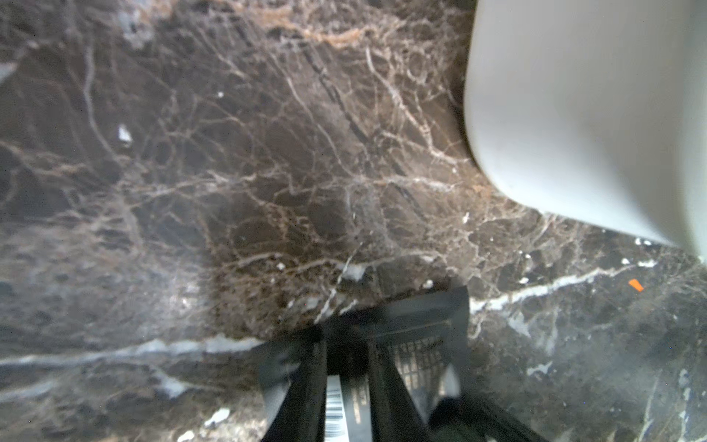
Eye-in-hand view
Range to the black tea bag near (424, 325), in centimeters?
Around 10.3 cm.

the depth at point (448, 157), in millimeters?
Around 96 mm.

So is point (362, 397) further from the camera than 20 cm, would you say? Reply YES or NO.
NO.

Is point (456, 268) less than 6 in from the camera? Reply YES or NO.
YES.

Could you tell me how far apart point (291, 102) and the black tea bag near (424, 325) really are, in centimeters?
Around 9.5 cm.

